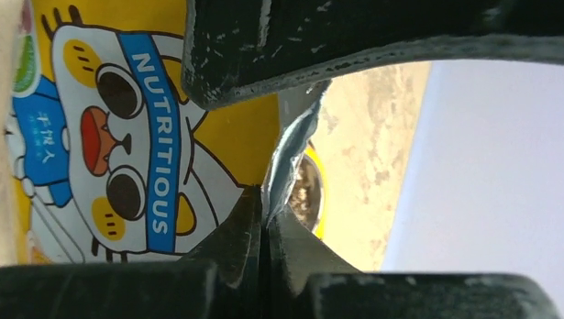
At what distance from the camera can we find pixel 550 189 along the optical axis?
2.076 feet

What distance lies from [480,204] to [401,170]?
0.467 ft

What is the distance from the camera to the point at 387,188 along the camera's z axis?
0.726 m

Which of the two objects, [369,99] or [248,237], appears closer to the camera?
[248,237]

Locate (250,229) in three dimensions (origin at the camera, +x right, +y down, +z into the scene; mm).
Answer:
(-8, 18, 102)

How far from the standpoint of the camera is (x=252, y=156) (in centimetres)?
15.4

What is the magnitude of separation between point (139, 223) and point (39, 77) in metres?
0.095

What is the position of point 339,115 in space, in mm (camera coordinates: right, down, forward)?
(86, -67, 597)

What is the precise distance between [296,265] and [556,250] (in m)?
0.682

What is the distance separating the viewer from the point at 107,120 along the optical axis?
18.9 centimetres

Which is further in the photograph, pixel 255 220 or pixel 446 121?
pixel 446 121

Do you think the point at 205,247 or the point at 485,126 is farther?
the point at 485,126

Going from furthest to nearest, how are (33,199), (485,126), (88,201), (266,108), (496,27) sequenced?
(485,126) → (33,199) → (88,201) → (266,108) → (496,27)

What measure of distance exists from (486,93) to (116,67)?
0.712 meters

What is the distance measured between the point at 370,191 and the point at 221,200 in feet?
1.793

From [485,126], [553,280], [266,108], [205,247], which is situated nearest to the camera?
[205,247]

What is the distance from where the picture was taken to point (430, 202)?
74.8cm

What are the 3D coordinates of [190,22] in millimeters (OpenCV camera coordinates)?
(-23, -35, 100)

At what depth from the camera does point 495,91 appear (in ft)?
2.359

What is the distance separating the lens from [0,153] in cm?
30.5

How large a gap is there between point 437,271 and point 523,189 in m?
0.198

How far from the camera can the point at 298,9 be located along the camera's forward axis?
0.259ft

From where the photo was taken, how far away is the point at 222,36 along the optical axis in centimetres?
9.5
